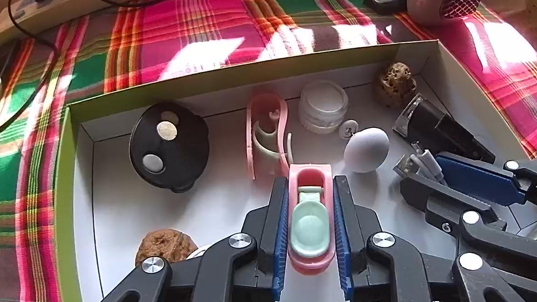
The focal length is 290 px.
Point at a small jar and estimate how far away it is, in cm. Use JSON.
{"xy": [324, 105], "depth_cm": 15.5}
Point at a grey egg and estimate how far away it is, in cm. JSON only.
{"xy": [366, 150], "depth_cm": 14.0}
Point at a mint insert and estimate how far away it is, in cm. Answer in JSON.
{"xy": [309, 222], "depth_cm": 10.3}
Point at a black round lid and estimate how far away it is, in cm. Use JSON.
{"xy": [169, 145], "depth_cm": 12.4}
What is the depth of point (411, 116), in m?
0.159
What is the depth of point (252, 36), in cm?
21.8
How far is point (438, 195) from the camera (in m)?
0.121
